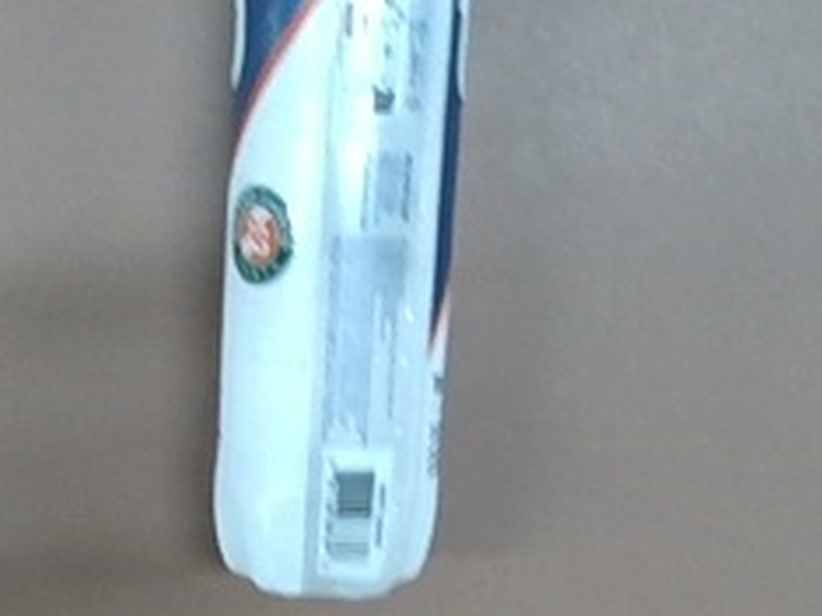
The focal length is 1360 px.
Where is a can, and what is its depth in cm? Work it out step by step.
Location: (351, 250)
Endpoints: (225, 247), (453, 258)
Apparent size = sqrt((453 - 225)^2 + (258 - 247)^2) = 228 px
True size: about 7.0 cm
Distance = focal length * true size / apparent size = 1360 * 7.0 / 228 = 41.8 cm
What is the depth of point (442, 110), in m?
0.408
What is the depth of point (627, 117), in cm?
46.2
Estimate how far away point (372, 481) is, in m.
0.428
